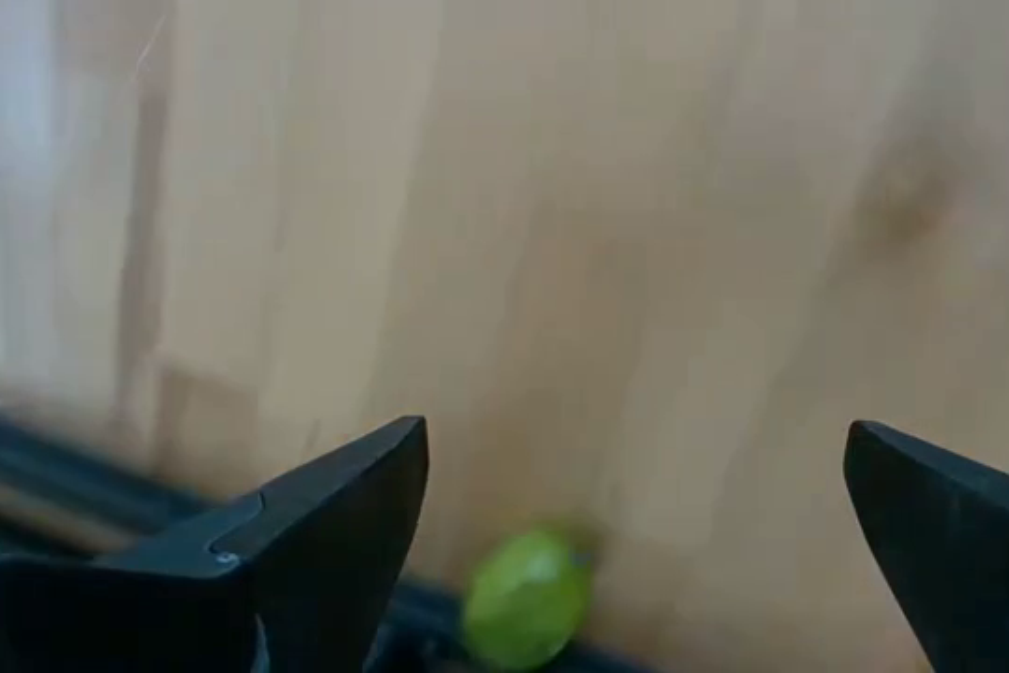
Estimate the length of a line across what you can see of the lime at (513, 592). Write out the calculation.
Actual span: about 4.6 cm
Edges: (467, 586), (589, 604)
Span in pixels = sqrt((589 - 467)^2 + (604 - 586)^2) = 123 px
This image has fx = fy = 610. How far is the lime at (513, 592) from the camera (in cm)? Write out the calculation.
Distance from the camera = focal length * actual span / span in pixels = 610 * 4.6 / 123 = 22.8 cm
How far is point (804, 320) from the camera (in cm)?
20.4
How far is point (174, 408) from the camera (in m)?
0.259
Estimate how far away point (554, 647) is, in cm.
21.8
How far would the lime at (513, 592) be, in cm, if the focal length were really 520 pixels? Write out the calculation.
Distance from the camera = focal length * actual span / span in pixels = 520 * 4.6 / 123 = 19.4 cm
